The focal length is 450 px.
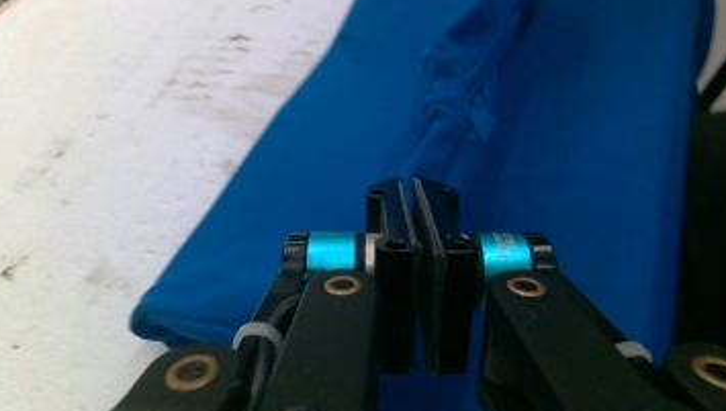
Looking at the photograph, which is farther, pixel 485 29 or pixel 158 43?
pixel 158 43

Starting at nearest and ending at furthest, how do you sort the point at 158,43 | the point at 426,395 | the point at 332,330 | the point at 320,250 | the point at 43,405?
the point at 332,330 → the point at 320,250 → the point at 426,395 → the point at 43,405 → the point at 158,43

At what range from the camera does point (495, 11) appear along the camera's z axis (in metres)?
0.196

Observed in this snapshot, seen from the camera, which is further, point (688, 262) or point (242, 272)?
point (688, 262)

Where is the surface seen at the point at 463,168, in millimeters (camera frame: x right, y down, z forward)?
(37, -14, 165)

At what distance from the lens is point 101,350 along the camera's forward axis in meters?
0.175

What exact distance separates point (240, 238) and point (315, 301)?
4.71 inches

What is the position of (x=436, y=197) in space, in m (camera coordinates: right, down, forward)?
(0.017, -0.002, 0.101)

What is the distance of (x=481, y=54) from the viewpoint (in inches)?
7.35

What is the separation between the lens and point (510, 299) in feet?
0.235

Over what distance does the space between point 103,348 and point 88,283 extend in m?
0.036

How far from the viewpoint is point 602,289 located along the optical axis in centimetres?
13.8

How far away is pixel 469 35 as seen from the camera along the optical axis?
190mm

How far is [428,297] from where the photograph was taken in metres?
0.087

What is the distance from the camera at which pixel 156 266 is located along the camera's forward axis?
0.193 meters

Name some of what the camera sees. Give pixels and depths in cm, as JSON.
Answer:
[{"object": "blue cloth", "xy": [567, 121], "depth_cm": 18.8}]

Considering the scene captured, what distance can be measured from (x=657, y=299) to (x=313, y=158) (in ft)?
0.458

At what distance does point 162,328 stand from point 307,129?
0.349 ft
